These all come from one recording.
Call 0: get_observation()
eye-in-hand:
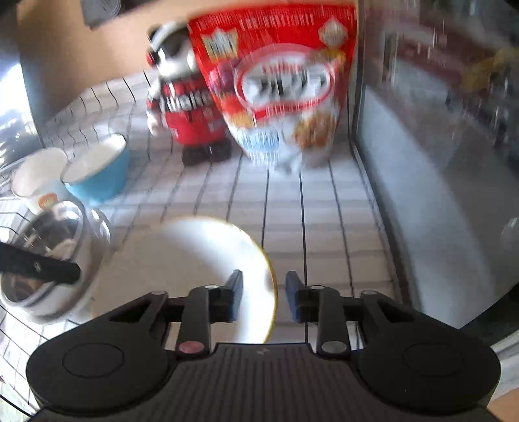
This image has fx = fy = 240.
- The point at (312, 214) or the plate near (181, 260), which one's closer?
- The plate near (181, 260)
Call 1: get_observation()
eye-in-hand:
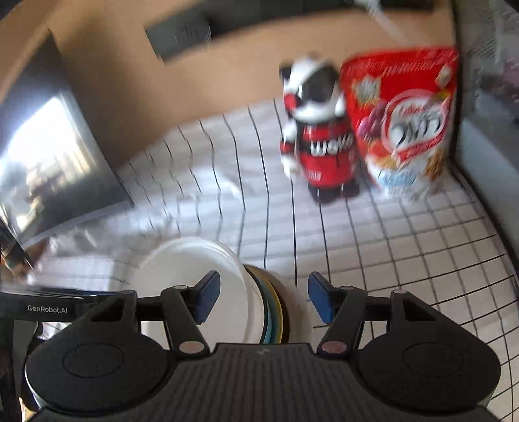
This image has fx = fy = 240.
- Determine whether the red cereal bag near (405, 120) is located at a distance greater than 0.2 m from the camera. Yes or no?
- Yes
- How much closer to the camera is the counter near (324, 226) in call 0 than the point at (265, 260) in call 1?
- 0.092 m
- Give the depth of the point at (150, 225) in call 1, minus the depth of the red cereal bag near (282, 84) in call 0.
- 0.227 m
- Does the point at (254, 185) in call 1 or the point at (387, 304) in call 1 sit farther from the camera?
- The point at (254, 185) in call 1
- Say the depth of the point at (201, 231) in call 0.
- 0.193 m
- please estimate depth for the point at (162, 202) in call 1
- 0.511 m
